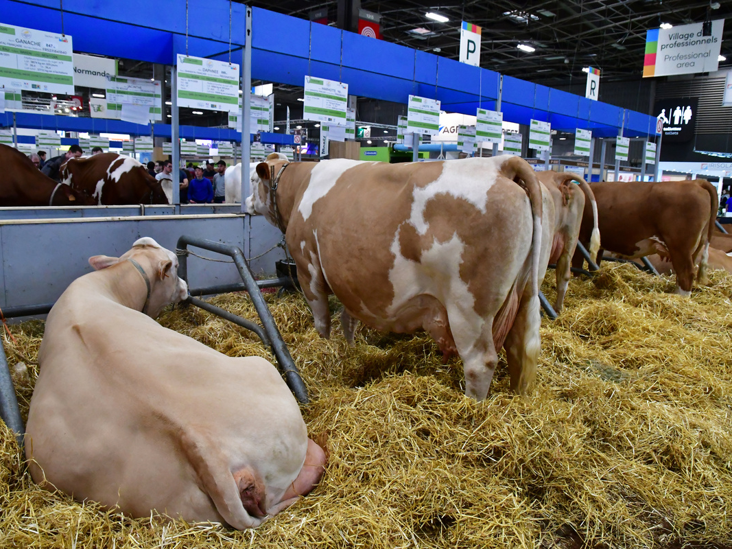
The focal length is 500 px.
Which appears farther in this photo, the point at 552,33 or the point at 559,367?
the point at 552,33

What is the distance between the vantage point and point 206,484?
1630mm

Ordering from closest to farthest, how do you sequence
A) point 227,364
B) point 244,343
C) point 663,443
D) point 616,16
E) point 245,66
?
point 227,364
point 663,443
point 244,343
point 245,66
point 616,16

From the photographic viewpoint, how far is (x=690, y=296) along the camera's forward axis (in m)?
6.00

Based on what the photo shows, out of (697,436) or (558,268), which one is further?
(558,268)

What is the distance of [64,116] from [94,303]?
16001 millimetres

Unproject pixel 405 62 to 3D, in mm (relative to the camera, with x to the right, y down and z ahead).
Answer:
(534, -2896, 6878)

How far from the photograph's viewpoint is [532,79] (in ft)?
93.7

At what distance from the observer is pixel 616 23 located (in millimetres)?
17831

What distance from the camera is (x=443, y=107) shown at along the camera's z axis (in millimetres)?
9743

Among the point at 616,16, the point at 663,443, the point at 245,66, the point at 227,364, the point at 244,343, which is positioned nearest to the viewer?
the point at 227,364

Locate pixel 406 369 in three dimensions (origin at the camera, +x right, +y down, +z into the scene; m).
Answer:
(0.24, 0.57, 3.04)

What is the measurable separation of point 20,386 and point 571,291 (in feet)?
17.6

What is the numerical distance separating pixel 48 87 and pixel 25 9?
111 cm

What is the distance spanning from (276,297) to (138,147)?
11294mm

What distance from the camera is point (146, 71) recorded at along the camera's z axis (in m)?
21.8

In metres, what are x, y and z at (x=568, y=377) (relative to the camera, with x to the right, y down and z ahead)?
(1.32, 0.67, 3.27)

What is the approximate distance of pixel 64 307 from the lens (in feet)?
7.76

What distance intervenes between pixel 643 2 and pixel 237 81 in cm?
1793

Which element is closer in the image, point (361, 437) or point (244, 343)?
point (361, 437)

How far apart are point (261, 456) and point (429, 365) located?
1.55 m

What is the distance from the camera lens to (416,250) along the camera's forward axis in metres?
2.67

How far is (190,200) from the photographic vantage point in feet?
36.7
